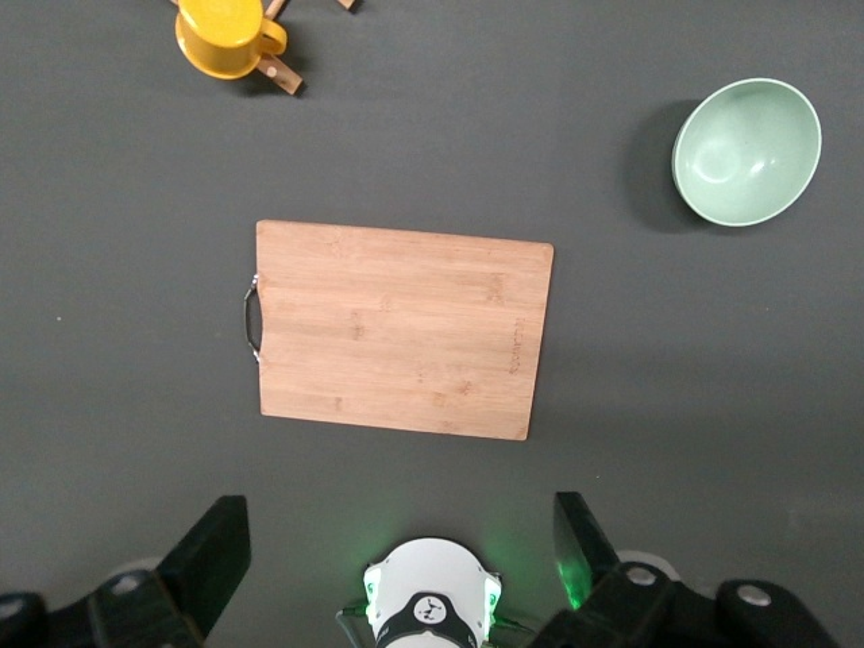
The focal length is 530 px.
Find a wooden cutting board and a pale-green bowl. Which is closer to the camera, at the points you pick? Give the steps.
Wooden cutting board: pixel (404, 328), depth ≈ 60.4 cm
Pale-green bowl: pixel (748, 149), depth ≈ 53.3 cm
Depths: 53.3 < 60.4
Answer: pale-green bowl
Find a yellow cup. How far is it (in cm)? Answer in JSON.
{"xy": [230, 34], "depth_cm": 44.6}
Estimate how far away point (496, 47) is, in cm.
53.0
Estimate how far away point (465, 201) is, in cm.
57.3
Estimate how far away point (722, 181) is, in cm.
54.2
